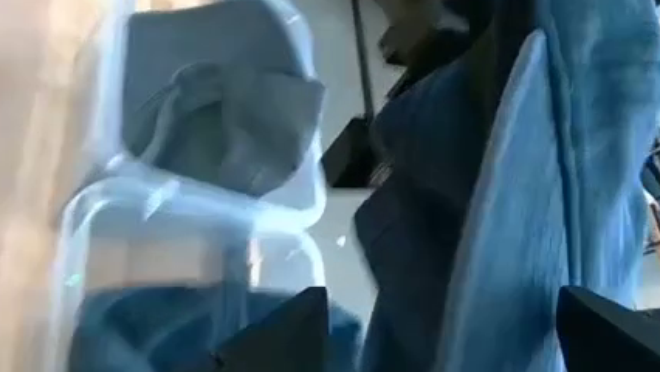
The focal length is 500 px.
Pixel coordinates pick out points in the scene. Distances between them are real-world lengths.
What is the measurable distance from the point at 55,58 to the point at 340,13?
2.431 meters

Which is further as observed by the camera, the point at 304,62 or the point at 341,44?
the point at 341,44

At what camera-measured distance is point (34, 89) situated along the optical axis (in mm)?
485

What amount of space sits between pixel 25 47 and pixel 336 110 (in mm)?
1934

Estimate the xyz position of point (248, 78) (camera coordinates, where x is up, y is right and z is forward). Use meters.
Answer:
(0.094, -0.069, 0.465)

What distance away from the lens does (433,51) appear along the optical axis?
182mm

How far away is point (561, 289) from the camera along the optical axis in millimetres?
100

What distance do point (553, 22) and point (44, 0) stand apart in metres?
0.541

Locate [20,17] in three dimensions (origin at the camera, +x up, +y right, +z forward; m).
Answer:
(0.150, -0.274, 0.506)

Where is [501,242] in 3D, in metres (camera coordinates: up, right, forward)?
(-0.011, 0.034, 0.094)

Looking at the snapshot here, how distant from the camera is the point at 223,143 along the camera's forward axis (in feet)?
1.519

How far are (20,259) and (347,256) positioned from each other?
1615 millimetres

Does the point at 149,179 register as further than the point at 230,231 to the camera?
No

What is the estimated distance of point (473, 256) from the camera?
90 millimetres

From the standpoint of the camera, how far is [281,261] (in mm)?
428

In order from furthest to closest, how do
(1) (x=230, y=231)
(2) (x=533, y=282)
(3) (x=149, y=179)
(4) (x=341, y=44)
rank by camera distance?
(4) (x=341, y=44) > (1) (x=230, y=231) > (3) (x=149, y=179) > (2) (x=533, y=282)

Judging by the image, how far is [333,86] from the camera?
2440mm

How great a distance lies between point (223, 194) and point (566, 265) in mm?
302

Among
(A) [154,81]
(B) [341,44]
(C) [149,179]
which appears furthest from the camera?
(B) [341,44]

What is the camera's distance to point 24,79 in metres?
0.483

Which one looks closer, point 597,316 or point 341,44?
point 597,316

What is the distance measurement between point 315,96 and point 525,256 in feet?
1.159

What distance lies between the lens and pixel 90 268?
1.460 ft
